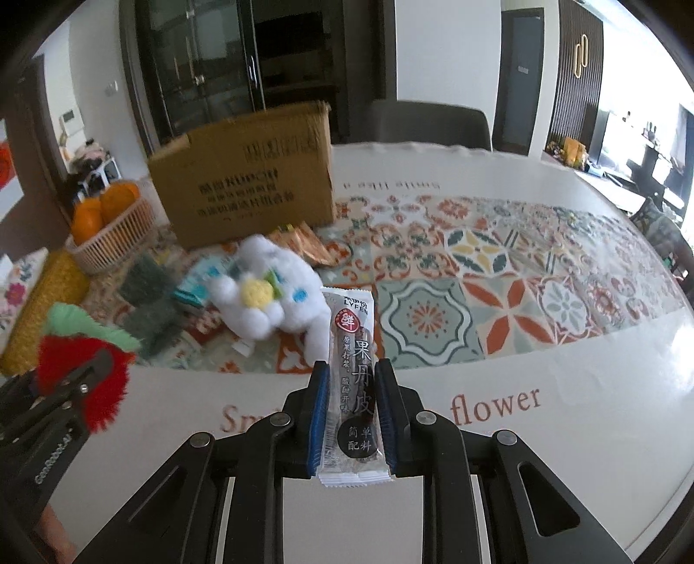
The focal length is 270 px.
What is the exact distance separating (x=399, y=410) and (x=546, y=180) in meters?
0.704

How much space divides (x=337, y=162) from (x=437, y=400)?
1.642ft

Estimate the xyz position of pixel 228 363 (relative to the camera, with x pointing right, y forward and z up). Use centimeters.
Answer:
(-11.2, 22.3, -5.9)

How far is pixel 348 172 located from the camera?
1.551ft

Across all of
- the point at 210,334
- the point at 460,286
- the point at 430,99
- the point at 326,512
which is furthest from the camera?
the point at 430,99

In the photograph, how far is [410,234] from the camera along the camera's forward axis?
0.331 metres

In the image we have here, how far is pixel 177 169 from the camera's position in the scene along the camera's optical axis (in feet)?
0.798

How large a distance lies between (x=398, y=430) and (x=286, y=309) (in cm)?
15.0

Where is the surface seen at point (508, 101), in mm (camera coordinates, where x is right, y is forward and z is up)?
(1997, 2243, 2505)

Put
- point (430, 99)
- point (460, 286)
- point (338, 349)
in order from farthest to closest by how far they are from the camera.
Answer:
1. point (430, 99)
2. point (460, 286)
3. point (338, 349)

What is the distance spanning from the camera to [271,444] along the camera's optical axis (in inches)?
2.44

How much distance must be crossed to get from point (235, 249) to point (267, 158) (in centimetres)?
13.2

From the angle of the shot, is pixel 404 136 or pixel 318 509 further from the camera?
pixel 404 136

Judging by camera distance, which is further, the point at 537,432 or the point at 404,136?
the point at 404,136

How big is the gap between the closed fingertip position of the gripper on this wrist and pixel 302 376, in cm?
9.8

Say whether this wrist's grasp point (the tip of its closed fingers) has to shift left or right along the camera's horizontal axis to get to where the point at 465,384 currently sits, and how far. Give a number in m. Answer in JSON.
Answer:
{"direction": "right", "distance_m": 0.094}

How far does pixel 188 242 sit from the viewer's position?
328mm

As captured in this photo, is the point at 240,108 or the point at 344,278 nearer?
the point at 344,278

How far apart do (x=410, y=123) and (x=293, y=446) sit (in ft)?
2.511

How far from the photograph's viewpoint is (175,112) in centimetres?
109.1

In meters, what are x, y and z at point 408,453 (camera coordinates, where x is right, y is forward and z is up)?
(0.016, 0.064, -0.042)

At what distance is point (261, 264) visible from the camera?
21.5 centimetres

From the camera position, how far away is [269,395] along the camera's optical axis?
0.203 metres

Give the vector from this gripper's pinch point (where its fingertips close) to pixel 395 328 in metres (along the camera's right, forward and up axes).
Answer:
(0.039, 0.111, 0.010)

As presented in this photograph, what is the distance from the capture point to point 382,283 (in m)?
0.277

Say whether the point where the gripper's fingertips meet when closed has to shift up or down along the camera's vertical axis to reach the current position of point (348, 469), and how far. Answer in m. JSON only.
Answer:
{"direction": "down", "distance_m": 0.031}

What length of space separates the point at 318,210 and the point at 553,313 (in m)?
0.310
